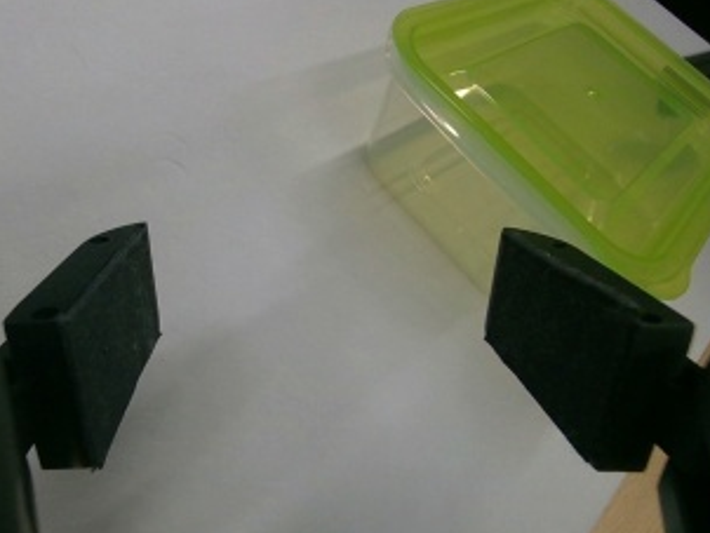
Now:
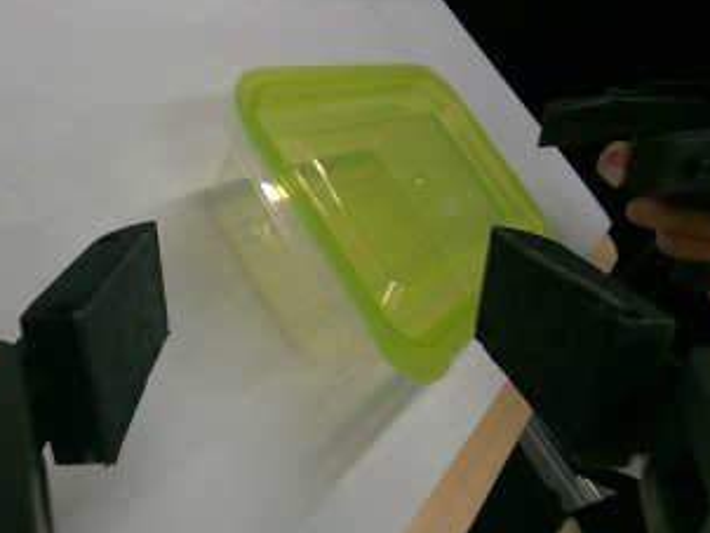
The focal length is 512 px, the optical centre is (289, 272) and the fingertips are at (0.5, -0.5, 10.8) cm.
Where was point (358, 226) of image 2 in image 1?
[538, 145]
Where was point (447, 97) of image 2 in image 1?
out of view
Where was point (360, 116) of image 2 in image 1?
[517, 40]
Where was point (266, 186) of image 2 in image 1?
[443, 120]
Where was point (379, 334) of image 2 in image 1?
[601, 251]
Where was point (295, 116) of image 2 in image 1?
[453, 49]
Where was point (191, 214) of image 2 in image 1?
[348, 173]
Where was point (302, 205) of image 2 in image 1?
[483, 130]
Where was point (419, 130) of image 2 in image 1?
[575, 40]
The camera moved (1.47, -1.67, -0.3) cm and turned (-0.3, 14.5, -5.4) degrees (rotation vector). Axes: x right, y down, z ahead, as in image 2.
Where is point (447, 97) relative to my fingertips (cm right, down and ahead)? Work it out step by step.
Same point in image 1: out of view, so can't triangulate
Estimated depth ≈ 24.6 cm
Right of the camera = (x - centre x) * depth / focal length = (447 - 289) * 24.6 / 512 = 7.6 cm
Down from the camera = (y - centre y) * depth / focal length = (97 - 272) * 24.6 / 512 = -8.4 cm
Offset = (right, down, depth) - fingertips = (7.6, -8.4, 24.6) - (0.5, -0.5, 10.8) = (7.1, -7.9, 13.8) cm
Would closing now pinch that exact spot? no
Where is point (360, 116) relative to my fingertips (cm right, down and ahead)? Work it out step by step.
Same point in image 1: (517, 40)
Lens distortion: small
Without the rotation = (517, 40) rotated by (0.3, -14.5, 5.4) degrees = (394, 70)
Parallax in y = 70 - 116 = -46 px
Pixels from centre = 70 - 272 = -202 px
Depth = (focal length * move down - pixels from centre * move ahead) / parallax = (512 * (-1.67) - (-202) * (-0.3)) / (-46) = (-855.04 - 60.6) / (-46) = -915.64 / (-46) = 19.9 cm
Right of the camera = (x - centre x) * depth / focal length = (360 - 289) * 19.9 / 512 = 2.8 cm
Down from the camera = (y - centre y) * depth / focal length = (116 - 272) * 19.9 / 512 = -6.1 cm
Offset = (right, down, depth) - fingertips = (2.8, -6.1, 19.9) - (0.5, -0.5, 10.8) = (2.3, -5.6, 9.1) cm
Would closing now pinch that exact spot? no
